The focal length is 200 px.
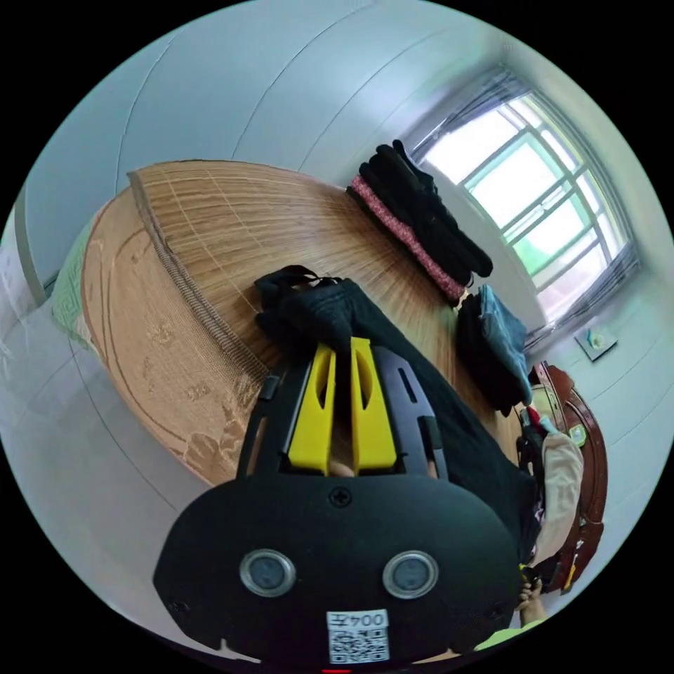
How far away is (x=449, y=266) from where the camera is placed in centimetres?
74.1

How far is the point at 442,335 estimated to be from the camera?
58.6cm

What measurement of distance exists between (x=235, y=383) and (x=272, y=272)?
0.522 ft

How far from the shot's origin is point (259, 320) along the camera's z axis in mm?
205

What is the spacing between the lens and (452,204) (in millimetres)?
2036

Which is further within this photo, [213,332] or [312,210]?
[312,210]

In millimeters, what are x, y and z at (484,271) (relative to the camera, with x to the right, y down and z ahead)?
(654, -322, 709)

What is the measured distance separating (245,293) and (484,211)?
3184mm

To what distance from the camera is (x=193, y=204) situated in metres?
0.200

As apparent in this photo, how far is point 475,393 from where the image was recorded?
1.863 ft

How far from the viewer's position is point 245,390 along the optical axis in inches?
7.06

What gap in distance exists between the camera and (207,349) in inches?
6.80

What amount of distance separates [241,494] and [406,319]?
0.471 metres

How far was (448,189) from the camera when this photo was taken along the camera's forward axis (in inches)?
76.37

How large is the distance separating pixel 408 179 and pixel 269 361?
83.0 cm

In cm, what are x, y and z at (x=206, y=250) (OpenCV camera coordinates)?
(-16.5, -11.5, 19.7)

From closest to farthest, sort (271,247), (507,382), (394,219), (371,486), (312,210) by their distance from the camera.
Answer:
(371,486) → (271,247) → (312,210) → (507,382) → (394,219)

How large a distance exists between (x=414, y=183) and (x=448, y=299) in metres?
0.533

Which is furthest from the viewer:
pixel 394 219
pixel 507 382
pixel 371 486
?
pixel 394 219

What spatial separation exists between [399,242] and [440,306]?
33.7cm

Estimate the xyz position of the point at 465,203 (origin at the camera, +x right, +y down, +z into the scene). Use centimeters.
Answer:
(171.3, -189.6, 194.8)

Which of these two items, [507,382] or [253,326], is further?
[507,382]

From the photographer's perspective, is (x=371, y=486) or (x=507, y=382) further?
(x=507, y=382)
